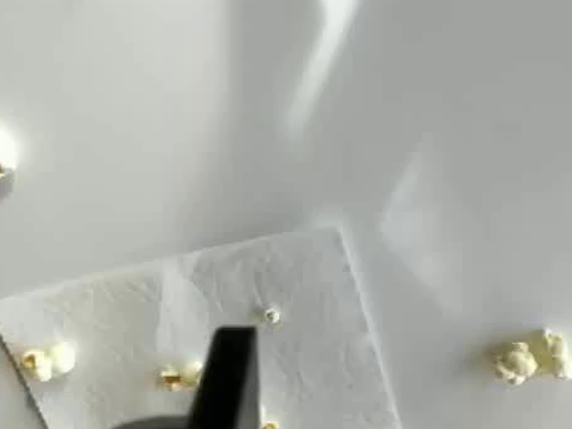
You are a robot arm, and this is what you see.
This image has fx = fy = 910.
Please report the distance between the lens and the towel @ <323, 351>.
[A] 98 centimetres
[B] 46 centimetres
[B]
30 centimetres: is the surface at <395, 274> farther than that from the camera?
[A] No
[B] Yes
[B]
Can you tell me which is farther away, the surface at <563, 48> or the surface at <268, 400>?
[A] the surface at <268, 400>
[B] the surface at <563, 48>
[A]
the surface at <484, 213> further than 50 centimetres from cam
[A] No
[B] Yes
[A]
what is distance of the surface at <6, 407> to the camera
[A] 26 centimetres
[B] 48 centimetres
[C] 14 centimetres
[B]
Relative to the camera, is the surface at <136, 112> farther off than the surface at <304, 418>?
[A] No
[B] Yes
[A]
